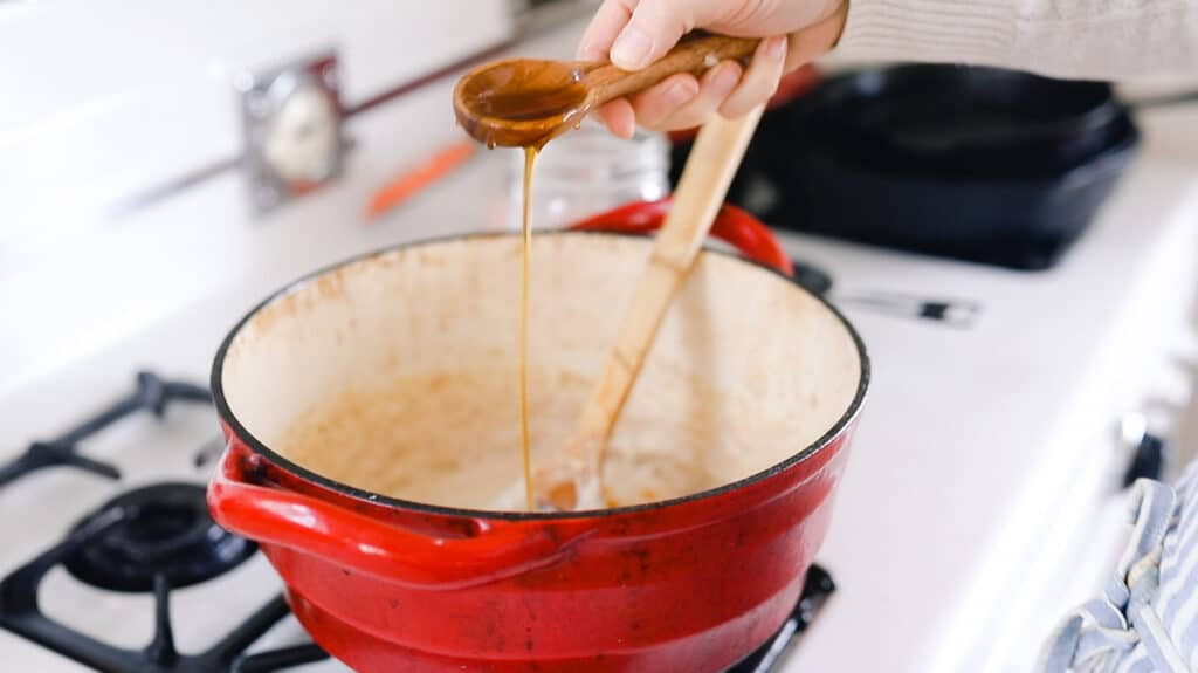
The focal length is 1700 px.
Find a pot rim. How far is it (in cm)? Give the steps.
Pixel: (484, 513)
Opposite edges: (215, 393), (862, 403)
Size in pixels = sqrt((862 - 215)**2 + (403 - 393)**2) = 647 px
Real size ~ 22.1 cm
Distance from the camera = focal length * real size / size in pixels = 1700 * 22.1 / 647 = 58.1 cm
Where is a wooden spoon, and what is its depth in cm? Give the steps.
Pixel: (645, 314)
Opposite edges: (555, 508), (763, 105)
Size in pixels = sqrt((763 - 555)**2 + (508 - 105)**2) = 454 px
Real size ~ 19.6 cm
Distance from the camera = focal length * real size / size in pixels = 1700 * 19.6 / 454 = 73.4 cm
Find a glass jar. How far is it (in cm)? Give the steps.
Pixel: (589, 174)
Opposite edges: (507, 198), (668, 155)
Size in pixels = sqrt((668 - 507)**2 + (198 - 155)**2) = 167 px
Real size ~ 9.4 cm
Distance from the camera = focal length * real size / size in pixels = 1700 * 9.4 / 167 = 95.7 cm
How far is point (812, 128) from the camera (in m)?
0.992
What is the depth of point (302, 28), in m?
0.906
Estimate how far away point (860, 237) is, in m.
0.992
